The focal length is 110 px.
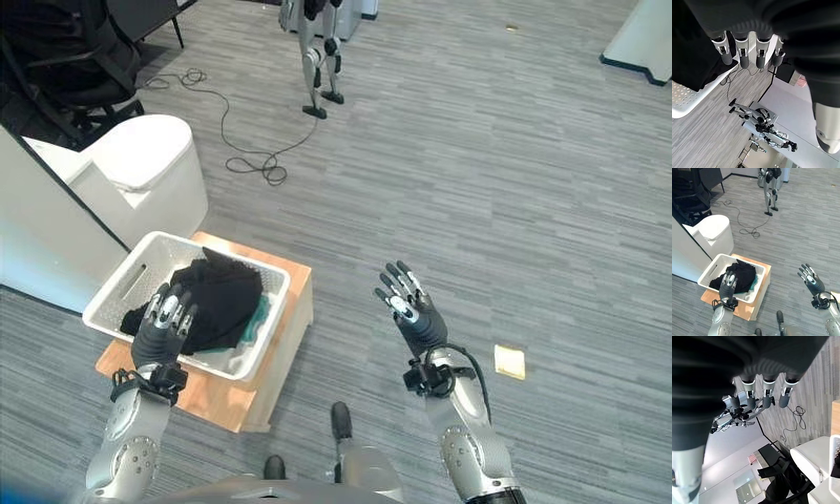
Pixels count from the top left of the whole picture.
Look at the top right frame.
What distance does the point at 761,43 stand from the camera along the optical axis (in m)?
0.15

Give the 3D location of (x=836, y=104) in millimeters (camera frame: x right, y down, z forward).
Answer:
(76, 19, 104)

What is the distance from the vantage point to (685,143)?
3.291ft

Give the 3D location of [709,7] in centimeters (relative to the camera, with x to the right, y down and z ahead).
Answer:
(-3.5, -5.7, 8.9)

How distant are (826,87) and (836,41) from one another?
41mm

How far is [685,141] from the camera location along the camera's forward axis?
98.8 centimetres

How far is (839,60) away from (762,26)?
6.4cm

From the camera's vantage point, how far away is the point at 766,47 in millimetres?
156

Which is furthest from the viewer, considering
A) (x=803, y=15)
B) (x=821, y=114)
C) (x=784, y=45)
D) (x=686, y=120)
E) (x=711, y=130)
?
(x=711, y=130)

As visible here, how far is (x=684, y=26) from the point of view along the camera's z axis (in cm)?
23.3

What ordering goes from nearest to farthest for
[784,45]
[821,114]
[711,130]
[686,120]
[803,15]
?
[803,15]
[784,45]
[821,114]
[686,120]
[711,130]

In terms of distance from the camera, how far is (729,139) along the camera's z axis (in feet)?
6.20

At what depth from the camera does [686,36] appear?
0.24m

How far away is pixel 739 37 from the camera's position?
0.14 m

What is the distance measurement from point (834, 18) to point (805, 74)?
0.04 m

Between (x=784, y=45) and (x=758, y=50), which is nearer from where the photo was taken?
(x=784, y=45)

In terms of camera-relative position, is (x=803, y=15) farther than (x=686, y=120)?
No

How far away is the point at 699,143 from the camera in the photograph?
116.5cm

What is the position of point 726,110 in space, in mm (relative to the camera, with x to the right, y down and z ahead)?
(-346, 308, 1332)

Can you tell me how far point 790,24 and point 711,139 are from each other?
1566 millimetres

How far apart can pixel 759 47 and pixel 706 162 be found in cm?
194.7

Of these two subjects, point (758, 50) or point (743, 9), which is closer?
point (743, 9)

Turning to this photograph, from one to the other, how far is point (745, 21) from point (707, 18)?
3.2 centimetres
